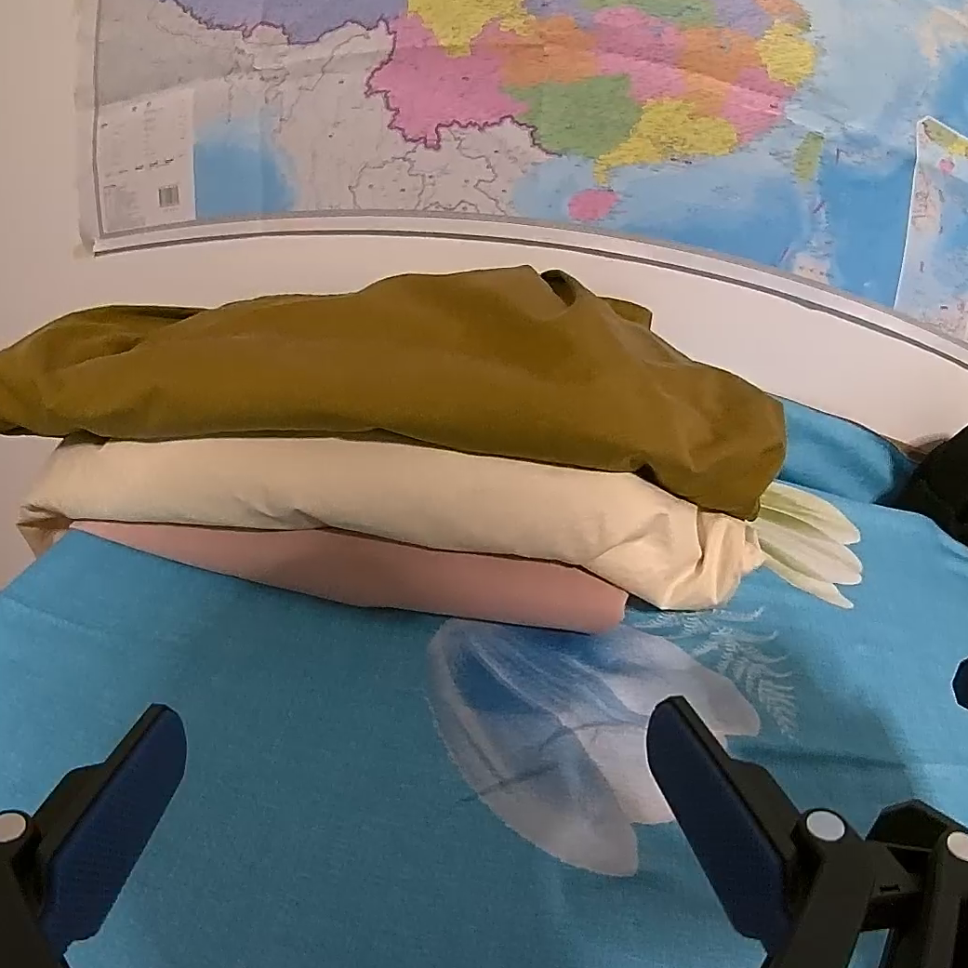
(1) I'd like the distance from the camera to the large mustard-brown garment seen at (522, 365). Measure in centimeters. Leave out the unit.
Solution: 21.5
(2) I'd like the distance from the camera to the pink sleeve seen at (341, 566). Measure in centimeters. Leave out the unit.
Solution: 23.0
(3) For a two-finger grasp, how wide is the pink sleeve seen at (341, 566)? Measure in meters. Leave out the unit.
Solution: 0.028
